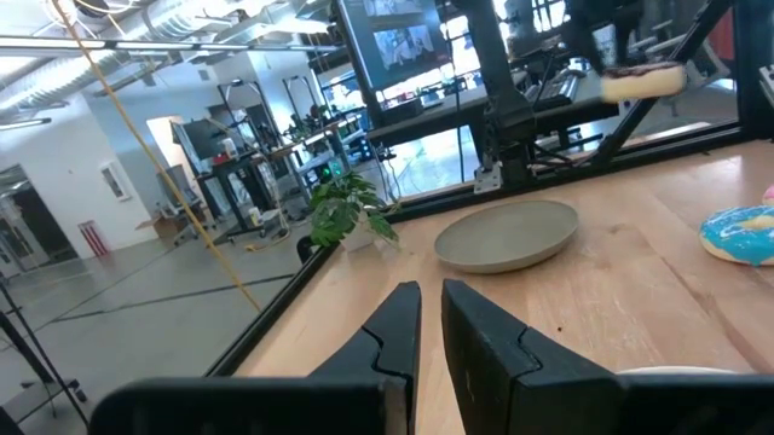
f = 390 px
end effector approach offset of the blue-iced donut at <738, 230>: 9.5 inches
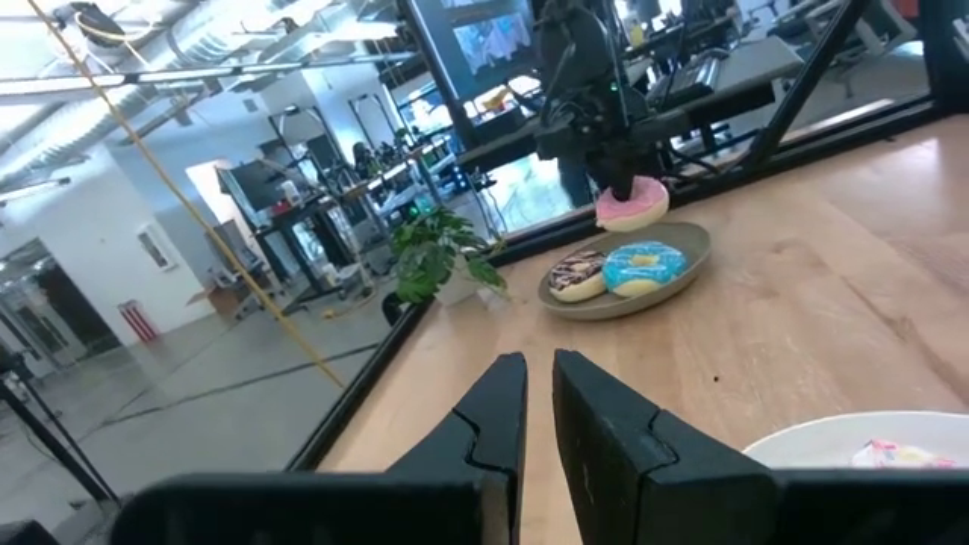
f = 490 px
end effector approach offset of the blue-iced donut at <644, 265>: 14.6 inches
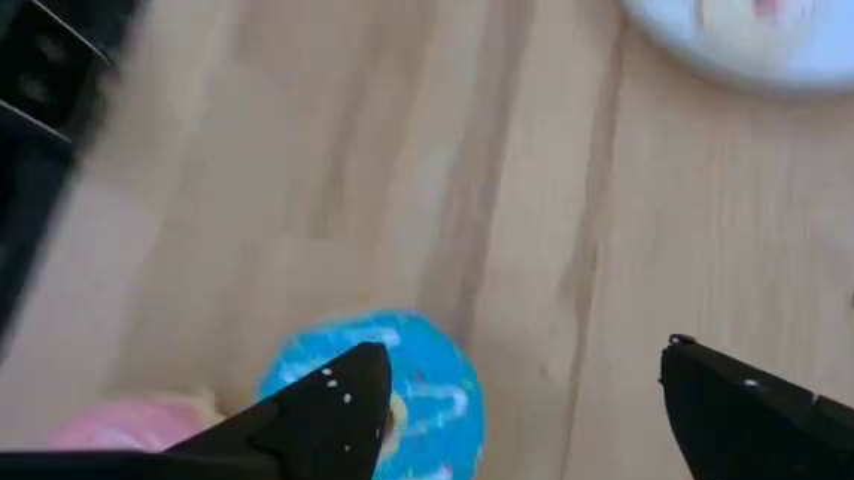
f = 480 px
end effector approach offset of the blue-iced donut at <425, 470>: 1.2 inches
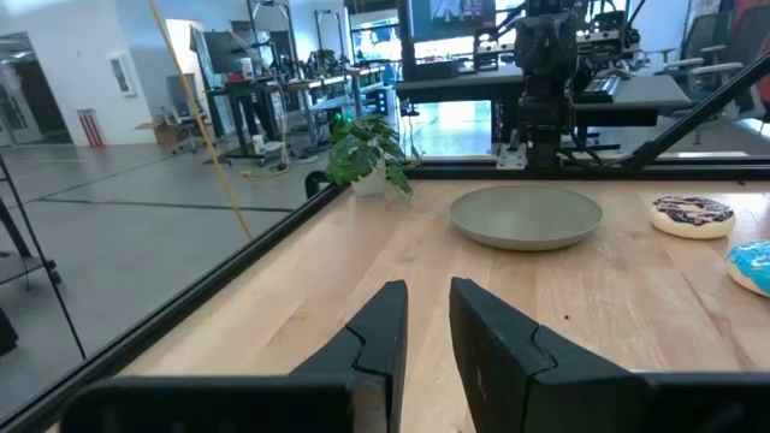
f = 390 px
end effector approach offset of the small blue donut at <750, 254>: 9.2 inches
